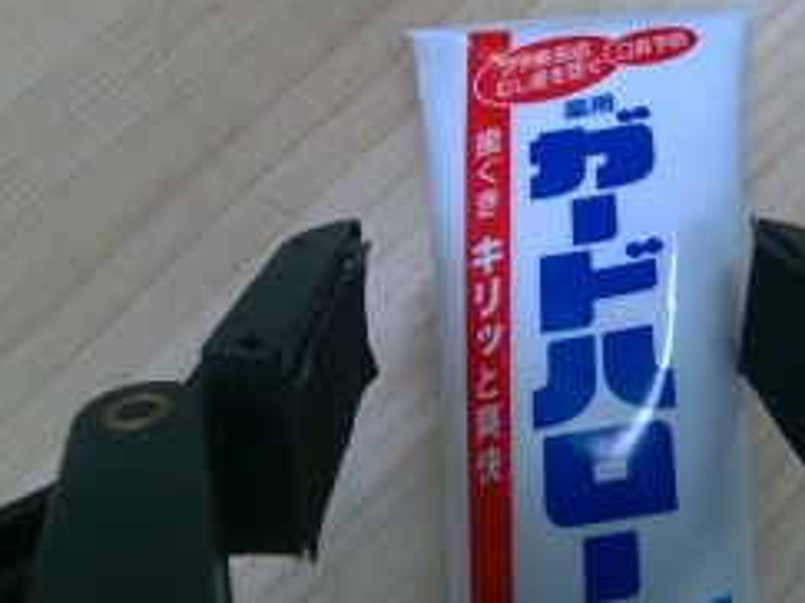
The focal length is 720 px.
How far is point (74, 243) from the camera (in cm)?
14.2
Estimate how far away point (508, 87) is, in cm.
12.1
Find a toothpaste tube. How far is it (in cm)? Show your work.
Position in the image: (581, 107)
Edge pixels: (440, 321), (738, 319)
Size in the image = sqrt((738 - 440)^2 + (321 - 319)^2) = 298 px
True size ≈ 4.4 cm
Depth = focal length * true size / size in the image = 720 * 4.4 / 298 = 10.6 cm
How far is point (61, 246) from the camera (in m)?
0.142
